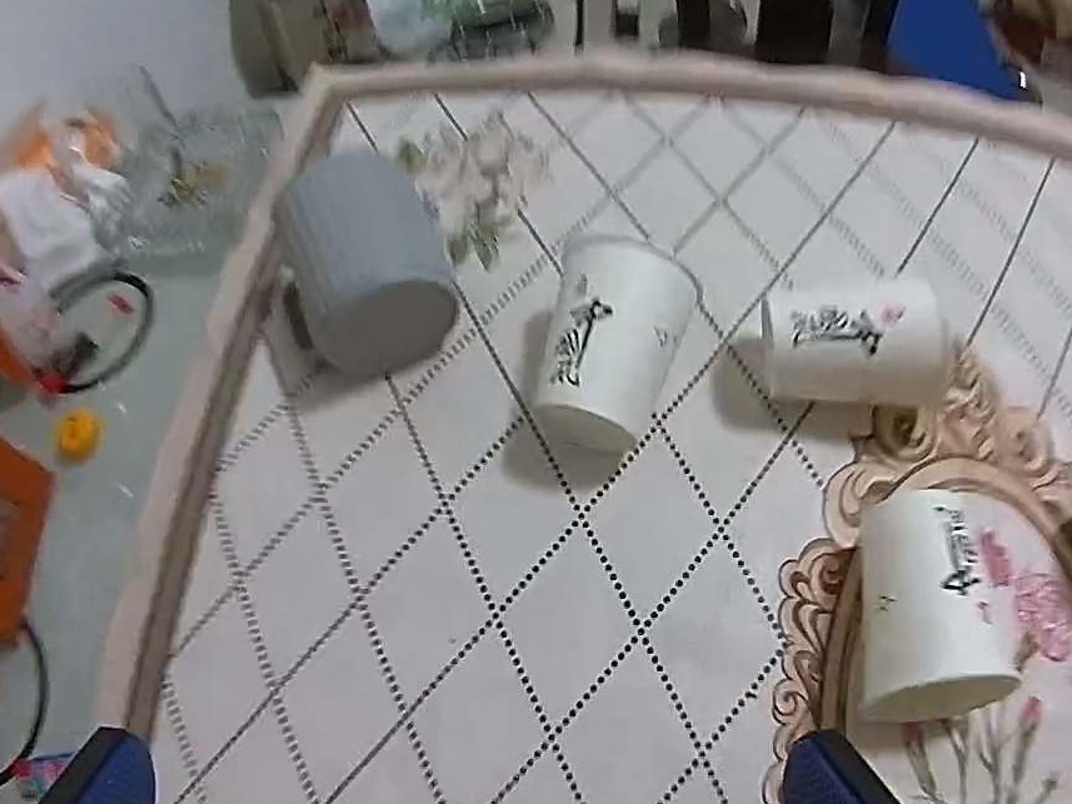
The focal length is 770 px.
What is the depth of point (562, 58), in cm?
50.3
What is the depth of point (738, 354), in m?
0.388
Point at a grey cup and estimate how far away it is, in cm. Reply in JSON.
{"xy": [365, 275], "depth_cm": 35.6}
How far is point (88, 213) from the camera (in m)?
0.505
